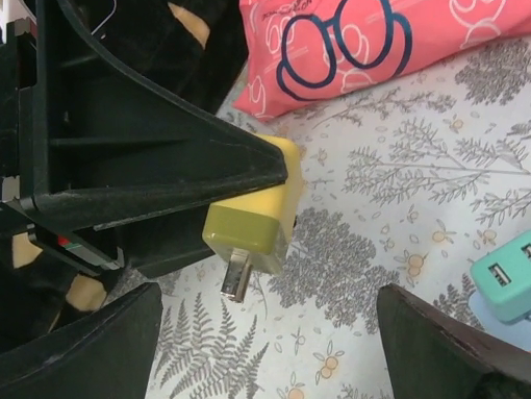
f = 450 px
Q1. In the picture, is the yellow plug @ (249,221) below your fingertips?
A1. no

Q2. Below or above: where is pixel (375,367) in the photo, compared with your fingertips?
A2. below

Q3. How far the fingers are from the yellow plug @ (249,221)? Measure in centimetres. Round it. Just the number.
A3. 3

